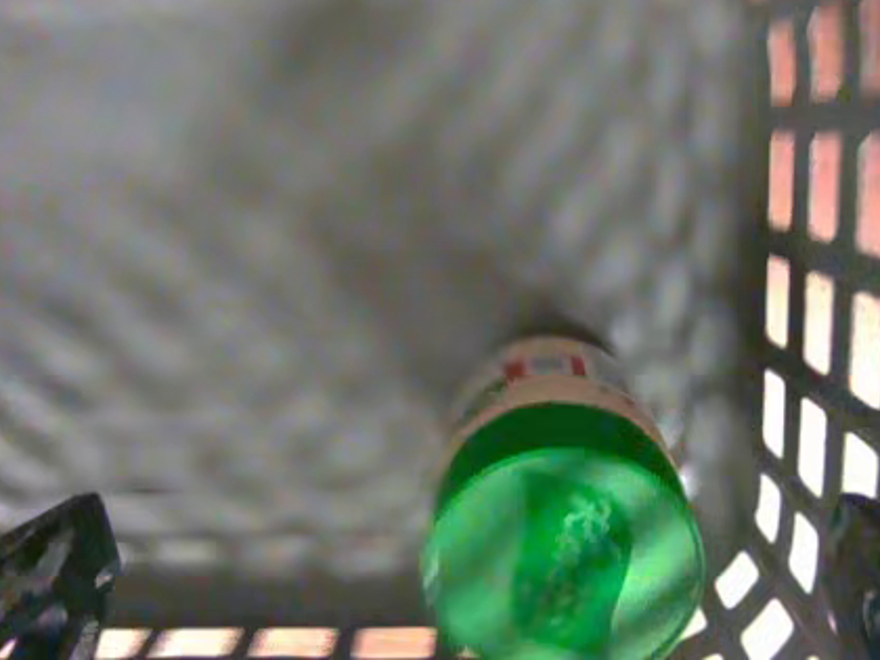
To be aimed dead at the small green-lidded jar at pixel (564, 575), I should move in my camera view down.
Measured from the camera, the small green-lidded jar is 15 centimeters away.
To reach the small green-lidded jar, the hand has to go right.
